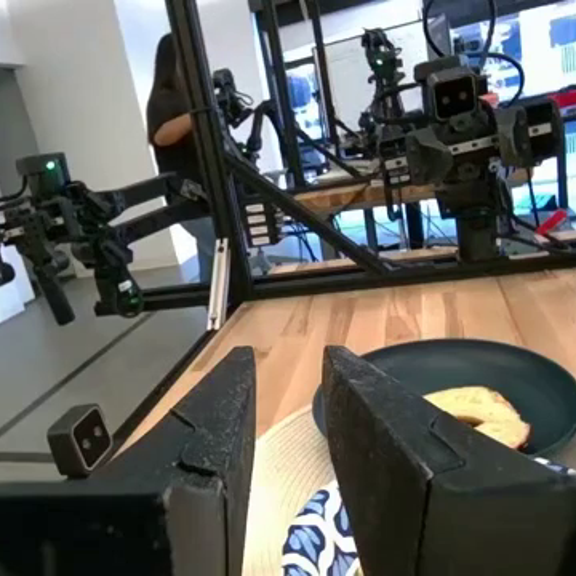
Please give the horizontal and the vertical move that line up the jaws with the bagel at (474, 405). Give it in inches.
right 6.1, down 6.5
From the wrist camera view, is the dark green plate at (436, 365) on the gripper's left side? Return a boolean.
false
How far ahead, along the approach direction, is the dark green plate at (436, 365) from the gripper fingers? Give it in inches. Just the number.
12.7
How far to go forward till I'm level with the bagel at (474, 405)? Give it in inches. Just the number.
9.6
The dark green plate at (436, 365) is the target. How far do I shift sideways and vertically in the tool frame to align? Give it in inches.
right 5.9, down 6.8
